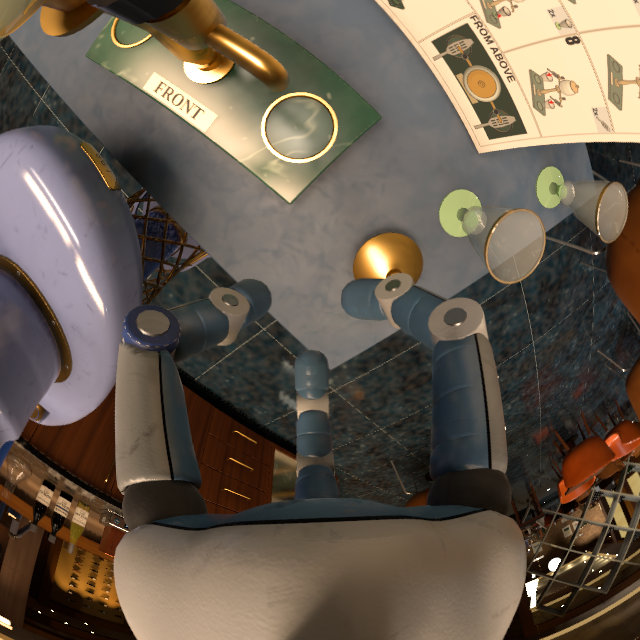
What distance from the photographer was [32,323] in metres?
0.146

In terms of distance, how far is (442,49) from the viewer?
0.600 ft

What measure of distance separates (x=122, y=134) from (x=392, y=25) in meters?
0.360

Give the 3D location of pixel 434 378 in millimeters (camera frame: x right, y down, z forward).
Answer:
(31, 16, 70)

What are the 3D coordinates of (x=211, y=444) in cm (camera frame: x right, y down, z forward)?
(-61.2, 70.3, 139.8)

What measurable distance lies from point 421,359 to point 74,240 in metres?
1.630

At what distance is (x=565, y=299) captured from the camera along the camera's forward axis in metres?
1.337

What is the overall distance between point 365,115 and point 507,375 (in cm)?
205.6

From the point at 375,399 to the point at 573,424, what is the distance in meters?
3.194

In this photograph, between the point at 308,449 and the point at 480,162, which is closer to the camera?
the point at 308,449

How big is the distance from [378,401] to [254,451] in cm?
86.8

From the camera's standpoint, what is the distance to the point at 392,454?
2.206 meters

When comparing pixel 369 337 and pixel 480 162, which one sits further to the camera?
pixel 369 337

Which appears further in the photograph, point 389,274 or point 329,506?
point 389,274

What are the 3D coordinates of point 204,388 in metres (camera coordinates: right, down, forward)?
(-0.733, 0.435, 1.644)

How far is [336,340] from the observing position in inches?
17.51

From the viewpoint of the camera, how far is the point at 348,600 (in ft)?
0.056

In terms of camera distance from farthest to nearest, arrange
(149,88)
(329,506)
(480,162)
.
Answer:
(480,162) > (149,88) > (329,506)

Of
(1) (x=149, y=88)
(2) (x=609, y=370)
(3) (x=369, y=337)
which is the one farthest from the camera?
(2) (x=609, y=370)

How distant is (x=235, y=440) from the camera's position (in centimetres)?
156.3

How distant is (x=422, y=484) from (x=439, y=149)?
342.3 centimetres

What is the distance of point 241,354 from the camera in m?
1.485

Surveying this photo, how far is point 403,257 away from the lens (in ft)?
1.118
